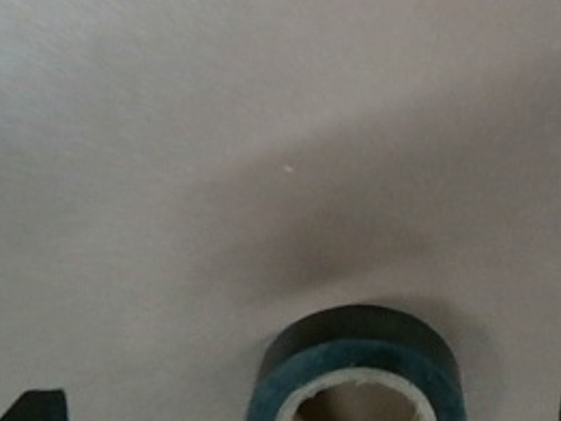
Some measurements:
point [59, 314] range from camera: 22.0 centimetres
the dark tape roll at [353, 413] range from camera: 22.0 centimetres
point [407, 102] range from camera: 18.9 centimetres
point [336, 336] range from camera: 19.8 centimetres
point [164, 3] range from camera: 18.7 centimetres
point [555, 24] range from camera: 17.9 centimetres
